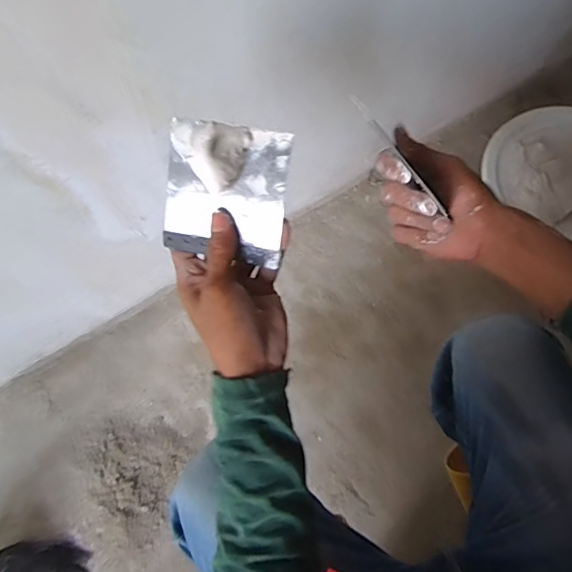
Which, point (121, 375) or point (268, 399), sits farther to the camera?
point (121, 375)

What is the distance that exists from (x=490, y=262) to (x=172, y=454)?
1.997ft

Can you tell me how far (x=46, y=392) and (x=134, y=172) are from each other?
0.496 m

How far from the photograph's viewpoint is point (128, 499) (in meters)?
0.753

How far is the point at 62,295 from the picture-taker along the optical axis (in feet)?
2.292

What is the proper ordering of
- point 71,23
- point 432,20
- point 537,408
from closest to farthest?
point 71,23 → point 537,408 → point 432,20

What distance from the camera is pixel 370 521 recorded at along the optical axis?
767mm

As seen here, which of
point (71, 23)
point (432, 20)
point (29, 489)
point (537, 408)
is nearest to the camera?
point (71, 23)

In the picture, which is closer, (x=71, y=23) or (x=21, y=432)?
(x=71, y=23)

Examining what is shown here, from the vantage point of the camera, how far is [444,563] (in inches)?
19.72

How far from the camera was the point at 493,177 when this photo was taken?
0.758 metres

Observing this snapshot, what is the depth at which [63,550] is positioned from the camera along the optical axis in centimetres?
73.5

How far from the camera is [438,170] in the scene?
405mm

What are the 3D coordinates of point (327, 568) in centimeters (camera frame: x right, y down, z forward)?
(4.2, 28.6, 46.8)

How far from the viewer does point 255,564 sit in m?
0.352

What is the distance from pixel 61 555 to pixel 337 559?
50.9 cm

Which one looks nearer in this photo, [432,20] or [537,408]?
[537,408]

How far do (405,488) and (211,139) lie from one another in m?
0.700

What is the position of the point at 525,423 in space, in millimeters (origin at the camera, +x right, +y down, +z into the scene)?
(234, 134, 454)

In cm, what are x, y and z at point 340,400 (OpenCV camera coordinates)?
(9.8, 20.6, 83.1)

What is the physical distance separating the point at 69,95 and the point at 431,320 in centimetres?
70.2

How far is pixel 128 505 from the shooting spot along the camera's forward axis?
750 millimetres

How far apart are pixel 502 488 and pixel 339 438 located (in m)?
0.365
